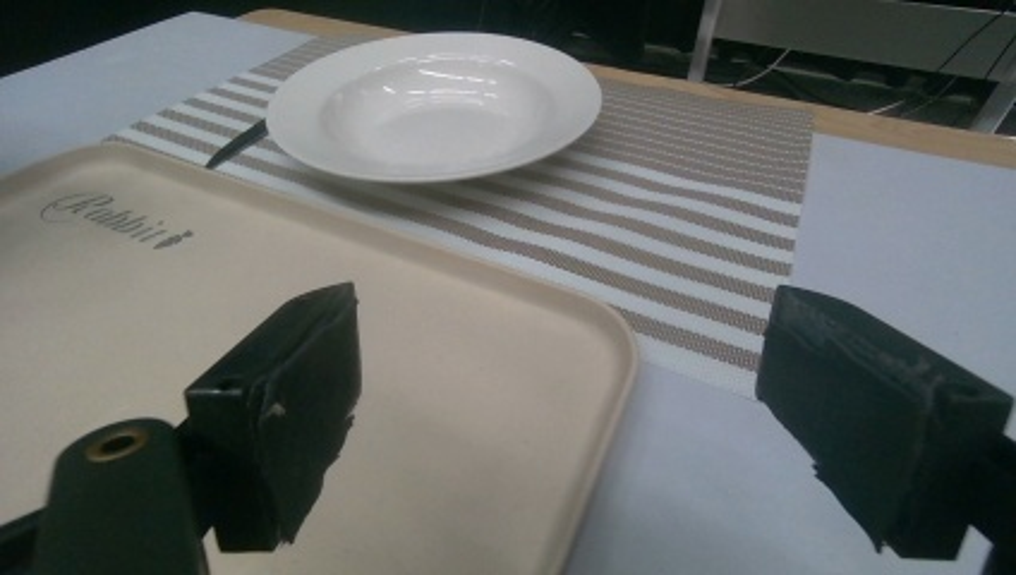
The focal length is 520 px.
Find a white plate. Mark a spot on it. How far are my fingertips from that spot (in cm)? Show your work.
Where the fingertips would meet: at (548, 317), depth ≈ 11.2 cm
White plate: at (427, 106), depth ≈ 38.5 cm
Ahead = object depth − fingertip depth = 38.5 − 11.2 = 27.3 cm
Right of the fingertips ≈ -6.8 cm
Down from the fingertips ≈ -14.0 cm
Straight-line distance = √(ahead² + right² + down²) = √(27.3² + (-6.8)² + (-14.0)²) = 31.4 cm
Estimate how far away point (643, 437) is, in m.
0.199
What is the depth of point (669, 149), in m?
0.350
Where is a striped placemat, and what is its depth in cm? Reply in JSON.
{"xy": [648, 219], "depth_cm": 29.5}
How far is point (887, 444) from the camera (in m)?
0.066
